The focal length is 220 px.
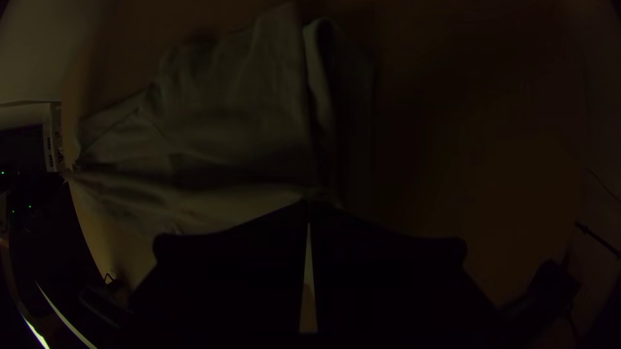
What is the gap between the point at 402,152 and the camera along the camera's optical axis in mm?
166

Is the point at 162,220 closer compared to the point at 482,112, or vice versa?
the point at 482,112

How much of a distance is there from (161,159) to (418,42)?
0.259 meters

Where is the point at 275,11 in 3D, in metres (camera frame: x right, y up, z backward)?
(-0.028, 0.114, -0.160)

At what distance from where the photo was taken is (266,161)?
160 mm

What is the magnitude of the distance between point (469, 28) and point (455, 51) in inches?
1.20

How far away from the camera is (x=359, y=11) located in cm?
15.7

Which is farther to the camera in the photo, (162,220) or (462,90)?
(162,220)

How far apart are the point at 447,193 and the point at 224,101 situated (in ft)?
0.655

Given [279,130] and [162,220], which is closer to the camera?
[279,130]

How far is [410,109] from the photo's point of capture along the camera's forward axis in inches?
6.33

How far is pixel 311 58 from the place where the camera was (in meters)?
0.138

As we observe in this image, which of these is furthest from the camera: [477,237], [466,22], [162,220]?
[162,220]

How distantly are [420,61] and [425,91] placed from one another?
0.083 ft

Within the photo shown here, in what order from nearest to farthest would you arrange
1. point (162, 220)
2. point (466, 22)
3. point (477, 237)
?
point (466, 22)
point (477, 237)
point (162, 220)

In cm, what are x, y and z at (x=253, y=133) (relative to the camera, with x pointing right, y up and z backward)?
(-4.0, 1.0, -15.9)

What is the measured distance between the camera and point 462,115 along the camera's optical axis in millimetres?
150

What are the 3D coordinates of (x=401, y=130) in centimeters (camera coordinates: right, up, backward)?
(7.2, 1.4, -16.4)

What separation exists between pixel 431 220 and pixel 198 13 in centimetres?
31.2

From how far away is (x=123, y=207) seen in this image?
0.708 ft

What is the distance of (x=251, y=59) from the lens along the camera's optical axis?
0.500 feet

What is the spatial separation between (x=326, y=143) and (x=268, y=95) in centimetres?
5.3

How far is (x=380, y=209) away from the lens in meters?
0.165
